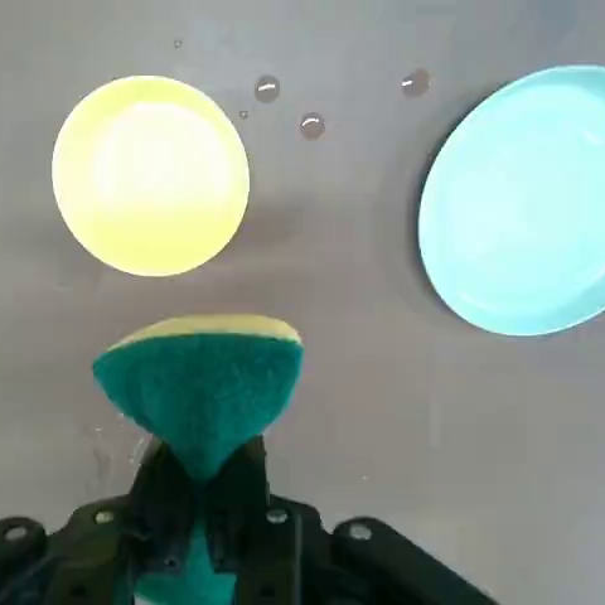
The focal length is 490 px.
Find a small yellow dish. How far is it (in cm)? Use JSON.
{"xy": [151, 164], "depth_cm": 33.0}
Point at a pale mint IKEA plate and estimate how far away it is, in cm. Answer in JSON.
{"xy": [530, 208], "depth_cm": 35.1}
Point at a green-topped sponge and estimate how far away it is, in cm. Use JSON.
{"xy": [204, 381], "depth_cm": 12.7}
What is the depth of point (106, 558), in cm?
8.7
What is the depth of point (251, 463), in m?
0.12
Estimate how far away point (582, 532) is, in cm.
45.4
